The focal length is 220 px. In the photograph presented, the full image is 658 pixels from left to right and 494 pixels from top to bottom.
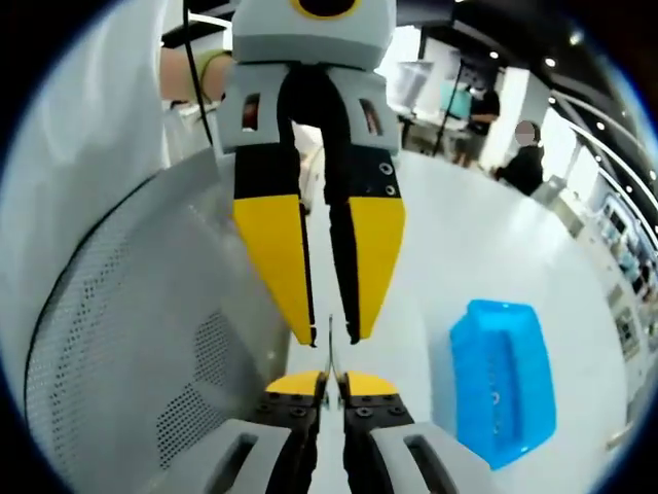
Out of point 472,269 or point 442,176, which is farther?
point 442,176

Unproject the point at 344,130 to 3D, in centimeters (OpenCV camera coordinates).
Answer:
(0.5, -5.3, 7.5)

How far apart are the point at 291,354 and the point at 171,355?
10.6 cm

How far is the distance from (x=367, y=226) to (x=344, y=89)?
65mm

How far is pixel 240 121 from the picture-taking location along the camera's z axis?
0.063 meters

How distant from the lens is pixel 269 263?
2.69 inches

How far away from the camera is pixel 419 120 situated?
5.118 ft

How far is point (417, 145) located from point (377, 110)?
2.766 metres

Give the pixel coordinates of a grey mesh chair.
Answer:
[123,340]

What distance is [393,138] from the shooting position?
0.078m

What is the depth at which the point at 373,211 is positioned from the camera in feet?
0.246

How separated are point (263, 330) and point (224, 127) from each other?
183 millimetres

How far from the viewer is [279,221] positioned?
0.067 m

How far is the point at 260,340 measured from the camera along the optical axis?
0.194 meters

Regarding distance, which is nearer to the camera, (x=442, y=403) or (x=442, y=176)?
(x=442, y=403)

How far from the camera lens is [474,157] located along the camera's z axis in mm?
1863

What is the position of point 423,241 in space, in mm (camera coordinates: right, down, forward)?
(140, -34, 313)

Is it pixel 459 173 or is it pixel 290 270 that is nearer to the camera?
pixel 290 270
